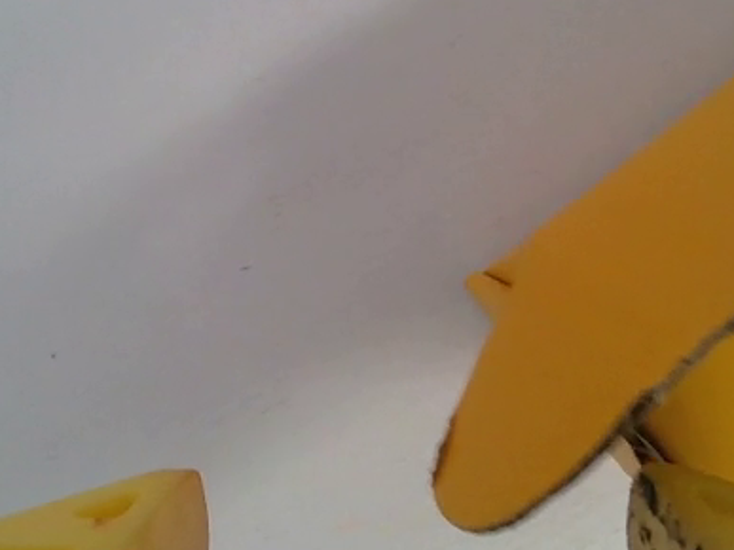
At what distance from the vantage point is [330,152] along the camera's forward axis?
220 millimetres

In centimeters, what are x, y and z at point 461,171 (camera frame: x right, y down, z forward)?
(2.8, -3.0, 21.4)

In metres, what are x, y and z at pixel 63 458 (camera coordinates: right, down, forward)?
(-0.088, 0.053, 0.224)

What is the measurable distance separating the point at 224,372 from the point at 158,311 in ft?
0.089

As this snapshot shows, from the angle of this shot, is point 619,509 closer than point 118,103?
Yes

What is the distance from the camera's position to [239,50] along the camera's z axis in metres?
0.226

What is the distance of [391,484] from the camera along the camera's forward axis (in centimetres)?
21.1

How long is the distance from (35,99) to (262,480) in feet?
0.447

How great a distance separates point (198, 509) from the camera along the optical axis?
94 millimetres

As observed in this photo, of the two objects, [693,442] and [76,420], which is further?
[76,420]

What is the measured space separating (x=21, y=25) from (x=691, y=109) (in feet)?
0.680

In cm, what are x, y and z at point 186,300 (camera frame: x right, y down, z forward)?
(-5.3, 0.7, 22.2)

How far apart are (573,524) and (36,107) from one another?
0.201 metres

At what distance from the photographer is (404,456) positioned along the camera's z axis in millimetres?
211

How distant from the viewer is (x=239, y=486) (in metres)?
0.217

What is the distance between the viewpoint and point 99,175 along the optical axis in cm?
22.9

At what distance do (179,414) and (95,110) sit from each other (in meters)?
0.096

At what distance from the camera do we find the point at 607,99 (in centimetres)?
20.9

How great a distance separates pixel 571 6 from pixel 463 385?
4.54 inches

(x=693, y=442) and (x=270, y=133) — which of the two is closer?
(x=693, y=442)

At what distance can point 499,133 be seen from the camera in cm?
21.3
